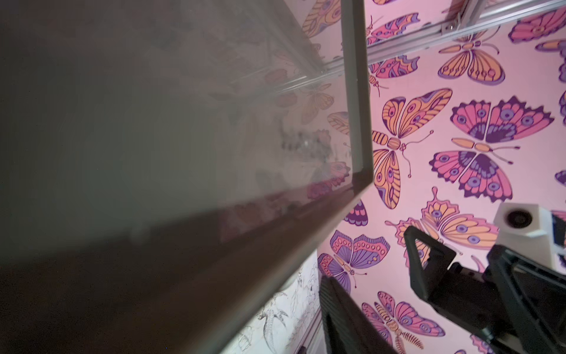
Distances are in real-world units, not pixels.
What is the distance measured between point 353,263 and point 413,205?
9.84 inches

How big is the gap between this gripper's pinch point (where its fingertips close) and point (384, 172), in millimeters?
610

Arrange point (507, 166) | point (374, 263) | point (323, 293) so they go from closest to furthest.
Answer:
point (323, 293)
point (507, 166)
point (374, 263)

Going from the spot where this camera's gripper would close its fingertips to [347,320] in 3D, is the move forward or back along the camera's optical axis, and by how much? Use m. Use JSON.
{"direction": "back", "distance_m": 0.026}

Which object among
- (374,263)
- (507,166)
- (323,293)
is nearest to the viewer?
(323,293)

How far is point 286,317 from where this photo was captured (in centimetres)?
46.2

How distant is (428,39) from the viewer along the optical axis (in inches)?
20.36

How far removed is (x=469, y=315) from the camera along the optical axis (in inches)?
7.77

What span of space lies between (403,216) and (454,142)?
22.5 cm

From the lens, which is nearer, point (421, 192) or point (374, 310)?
point (421, 192)

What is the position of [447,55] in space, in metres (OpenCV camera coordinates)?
(0.454, -0.288, 0.517)

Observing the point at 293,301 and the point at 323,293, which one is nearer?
the point at 323,293

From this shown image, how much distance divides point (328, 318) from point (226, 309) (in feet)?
0.156

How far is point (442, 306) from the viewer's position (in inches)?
8.42

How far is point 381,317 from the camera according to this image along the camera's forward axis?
0.610 m

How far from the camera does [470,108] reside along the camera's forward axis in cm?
49.7

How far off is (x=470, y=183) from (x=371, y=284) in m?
0.376

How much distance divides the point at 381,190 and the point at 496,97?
0.326 metres

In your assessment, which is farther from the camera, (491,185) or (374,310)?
(374,310)

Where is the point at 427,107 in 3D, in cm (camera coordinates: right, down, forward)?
(42.1, -17.0, 54.2)

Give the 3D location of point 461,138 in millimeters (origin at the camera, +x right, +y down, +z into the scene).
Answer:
(482, -85, 508)

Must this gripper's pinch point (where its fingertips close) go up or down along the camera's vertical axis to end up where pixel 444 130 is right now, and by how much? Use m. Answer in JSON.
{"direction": "up", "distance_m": 0.157}

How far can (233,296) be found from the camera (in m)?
0.070

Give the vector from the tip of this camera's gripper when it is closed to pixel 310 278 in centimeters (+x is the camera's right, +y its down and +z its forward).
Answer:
(10.9, 24.3, 49.5)

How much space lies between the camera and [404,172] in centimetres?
57.4

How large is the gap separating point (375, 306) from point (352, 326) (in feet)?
2.333

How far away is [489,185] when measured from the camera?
48.4 centimetres
